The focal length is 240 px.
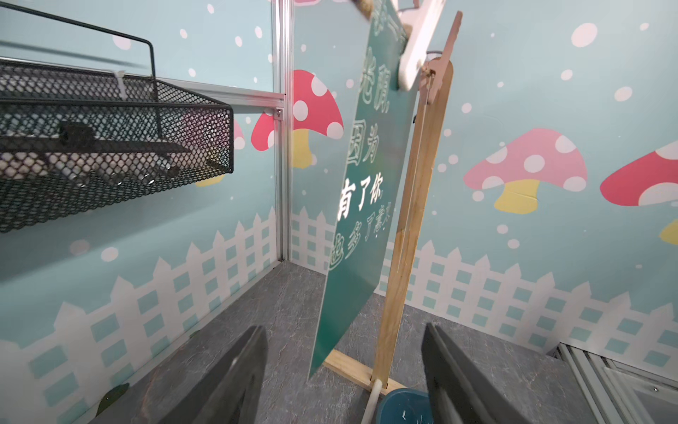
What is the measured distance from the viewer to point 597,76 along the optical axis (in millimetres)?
386

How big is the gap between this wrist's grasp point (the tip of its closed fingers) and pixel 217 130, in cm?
28.7

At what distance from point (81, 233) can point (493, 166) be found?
0.69m

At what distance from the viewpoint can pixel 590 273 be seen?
1.525 feet

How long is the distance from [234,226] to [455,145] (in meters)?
0.53

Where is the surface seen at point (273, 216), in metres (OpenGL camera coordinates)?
(-0.206, -0.029, -0.703)

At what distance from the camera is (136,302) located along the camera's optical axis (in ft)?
1.31

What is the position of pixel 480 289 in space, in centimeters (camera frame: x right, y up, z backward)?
(32.6, -18.5, -55.9)

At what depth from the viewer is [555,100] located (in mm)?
414

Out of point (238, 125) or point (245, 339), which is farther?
point (238, 125)

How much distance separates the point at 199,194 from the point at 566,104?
0.69m

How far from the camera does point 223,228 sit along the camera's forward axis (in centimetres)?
54.6

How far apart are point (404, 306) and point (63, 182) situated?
0.60 metres

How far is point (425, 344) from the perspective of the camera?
3.66 inches

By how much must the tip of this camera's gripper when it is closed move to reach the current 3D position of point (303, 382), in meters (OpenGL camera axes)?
(-0.067, -0.234, -0.311)

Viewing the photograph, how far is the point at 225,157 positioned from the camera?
1.026 feet

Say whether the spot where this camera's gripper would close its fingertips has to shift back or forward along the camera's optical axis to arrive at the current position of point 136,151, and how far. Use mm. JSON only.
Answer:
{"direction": "forward", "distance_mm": 142}

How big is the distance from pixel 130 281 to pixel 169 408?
0.19 metres

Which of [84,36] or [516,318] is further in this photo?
[516,318]

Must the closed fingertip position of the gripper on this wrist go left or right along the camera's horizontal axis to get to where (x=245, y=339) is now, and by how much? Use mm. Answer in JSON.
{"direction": "left", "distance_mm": 34}

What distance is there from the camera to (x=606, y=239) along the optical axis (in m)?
0.44

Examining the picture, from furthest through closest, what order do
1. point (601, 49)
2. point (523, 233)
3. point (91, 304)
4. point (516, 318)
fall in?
point (516, 318) → point (523, 233) → point (601, 49) → point (91, 304)

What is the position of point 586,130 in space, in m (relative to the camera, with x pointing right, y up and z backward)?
(0.424, 0.122, -0.409)

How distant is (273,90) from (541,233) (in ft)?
2.21

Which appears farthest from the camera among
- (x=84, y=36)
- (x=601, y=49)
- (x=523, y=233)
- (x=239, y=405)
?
(x=523, y=233)

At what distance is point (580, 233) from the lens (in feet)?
1.49
